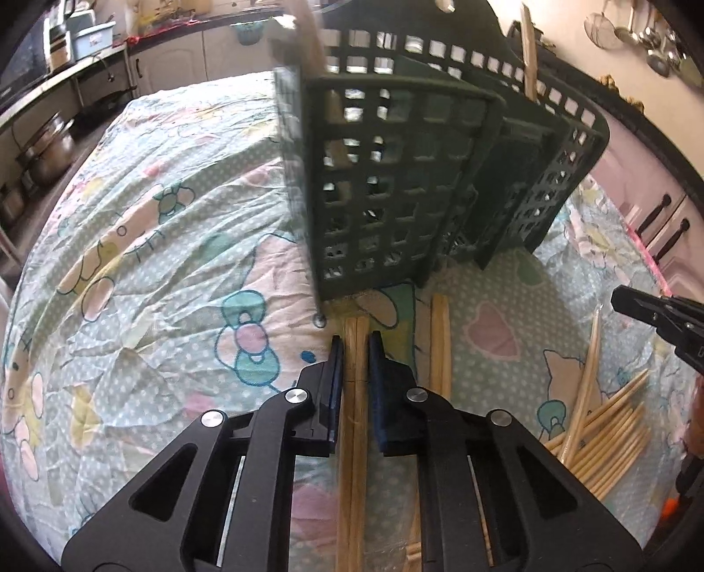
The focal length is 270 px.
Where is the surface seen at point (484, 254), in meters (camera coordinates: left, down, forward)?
(-0.082, -0.016, 0.153)

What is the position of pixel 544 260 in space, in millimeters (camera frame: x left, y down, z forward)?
(-149, -15, 170)

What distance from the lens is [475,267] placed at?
15.8cm

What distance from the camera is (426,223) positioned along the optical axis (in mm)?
108

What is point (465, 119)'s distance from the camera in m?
0.067

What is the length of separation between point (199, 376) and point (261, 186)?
135mm

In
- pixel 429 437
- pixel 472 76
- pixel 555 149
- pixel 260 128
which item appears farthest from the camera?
pixel 260 128

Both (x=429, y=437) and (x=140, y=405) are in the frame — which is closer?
(x=429, y=437)

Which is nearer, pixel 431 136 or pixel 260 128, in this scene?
pixel 431 136

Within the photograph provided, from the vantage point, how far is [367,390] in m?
0.110

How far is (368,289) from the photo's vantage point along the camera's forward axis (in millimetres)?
140

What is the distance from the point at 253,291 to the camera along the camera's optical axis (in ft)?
0.443

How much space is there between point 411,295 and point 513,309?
6.6 centimetres

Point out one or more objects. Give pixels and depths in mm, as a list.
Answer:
- dark green slotted utensil holder (396, 185): 84 mm

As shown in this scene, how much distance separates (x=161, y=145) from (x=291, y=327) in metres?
0.268

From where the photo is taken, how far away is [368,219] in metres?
0.099

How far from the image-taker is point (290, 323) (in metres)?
0.127

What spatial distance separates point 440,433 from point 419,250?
85 mm
